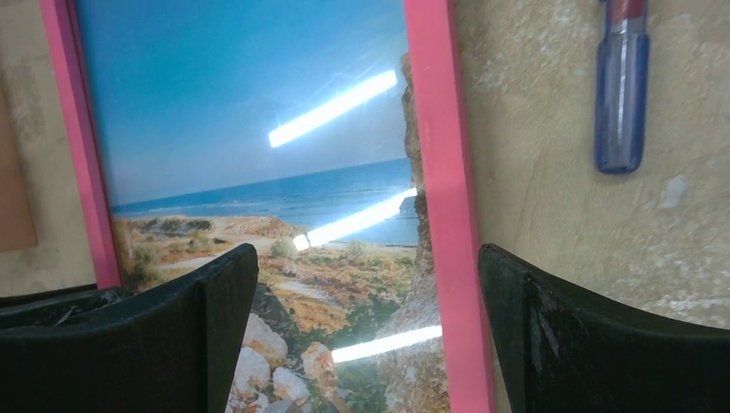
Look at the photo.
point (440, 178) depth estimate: 19.4 centimetres.
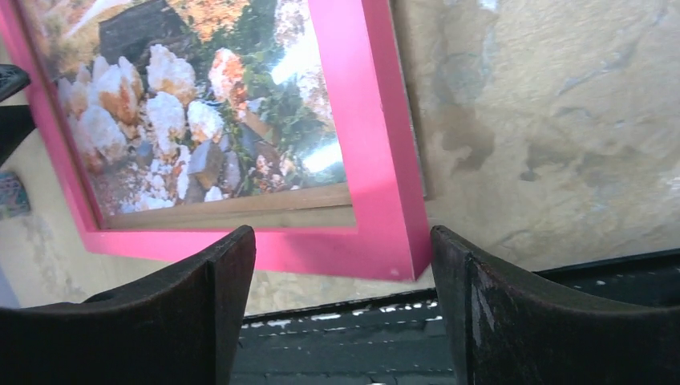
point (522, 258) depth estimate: 15.0 centimetres.
